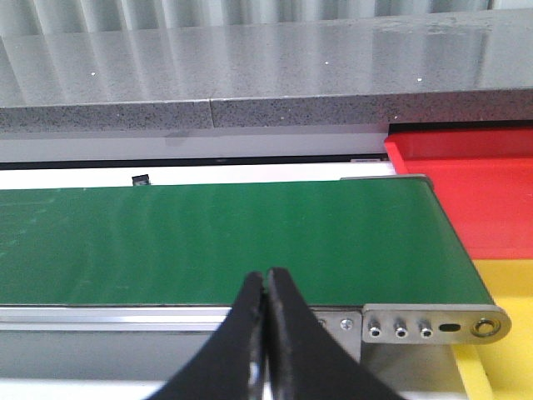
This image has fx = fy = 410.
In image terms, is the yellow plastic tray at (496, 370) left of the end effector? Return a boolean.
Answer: False
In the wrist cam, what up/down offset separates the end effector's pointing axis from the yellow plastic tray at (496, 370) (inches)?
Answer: Down by 5.3 inches
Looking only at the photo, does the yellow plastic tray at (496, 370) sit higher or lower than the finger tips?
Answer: Lower
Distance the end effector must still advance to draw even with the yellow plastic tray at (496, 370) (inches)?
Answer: About 4.5 inches
